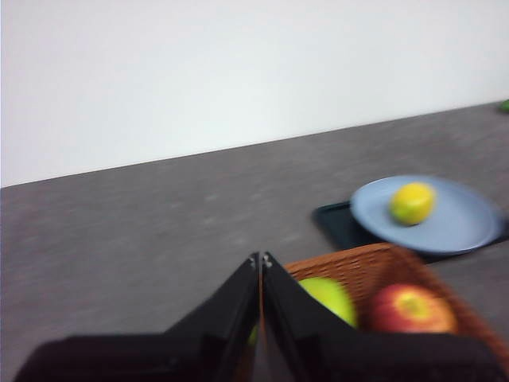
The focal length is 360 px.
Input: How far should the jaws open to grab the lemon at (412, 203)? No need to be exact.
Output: About 0.07 metres.
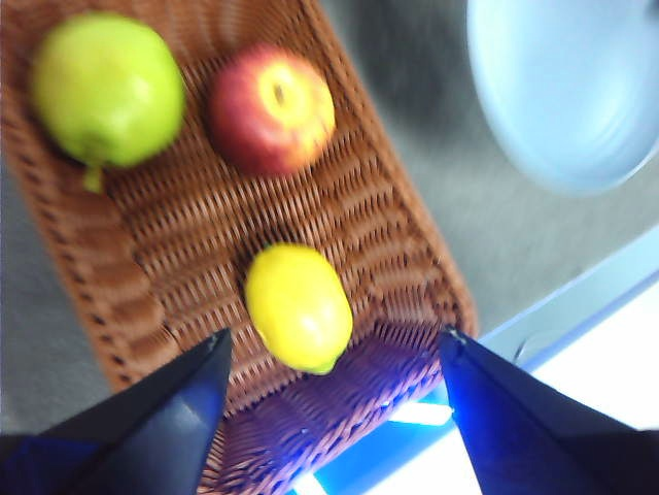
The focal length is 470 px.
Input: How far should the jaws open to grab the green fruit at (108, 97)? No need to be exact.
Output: About 0.08 metres.
